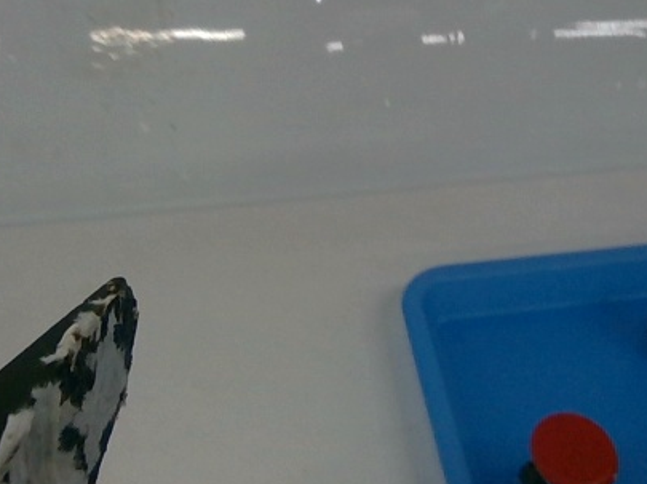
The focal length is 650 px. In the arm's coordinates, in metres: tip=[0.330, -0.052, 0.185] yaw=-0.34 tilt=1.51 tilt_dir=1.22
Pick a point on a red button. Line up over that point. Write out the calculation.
Red button: pixel (575, 454)
Going straight down, the gripper lands: below the picture
Error right in the picture ≈ 0.093 m
Error up in the picture ≈ 0.092 m
Picture right, in the arm's axes = (cos(yaw), sin(yaw)) = (cos(-0.34), sin(-0.34)) = (0.943, -0.333)
Picture up, in the arm's axes = (-sin(yaw), cos(yaw)) = (0.333, 0.943)
Move = error right × picture right + error up × picture up = 0.093 × (0.943, -0.333) + 0.092 × (0.333, 0.943) = (0.118, 0.056) m
Goal = tip + move = (0.330, -0.052) + (0.118, 0.056) = (0.448, 0.004) m
Length of the move = √(0.118² + 0.056²) = 0.131 m
Lined up to begin with (within 0.02 m)? 0.131 ≥ 0.02, so no
